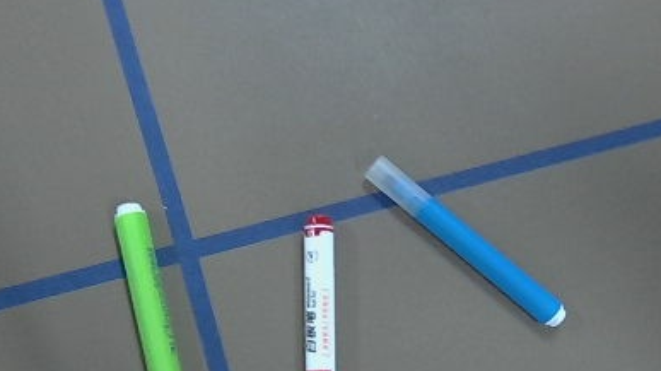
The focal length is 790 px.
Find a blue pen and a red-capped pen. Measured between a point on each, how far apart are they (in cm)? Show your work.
Blue pen: pixel (410, 195), depth ~ 43.9 cm
Red-capped pen: pixel (318, 259), depth ~ 42.1 cm
Offset across the image ~ 6.1 cm
Depth offset = 43.9 - 42.1 = 1.8 cm
Distance = sqrt(offset across the image**2 + depth offset**2) = sqrt(6.1**2 + 1.8**2) = 6.4 cm
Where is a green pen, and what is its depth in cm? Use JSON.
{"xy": [132, 228], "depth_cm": 40.8}
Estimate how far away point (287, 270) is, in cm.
43.1
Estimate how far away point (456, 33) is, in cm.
47.2
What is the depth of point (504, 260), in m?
0.44
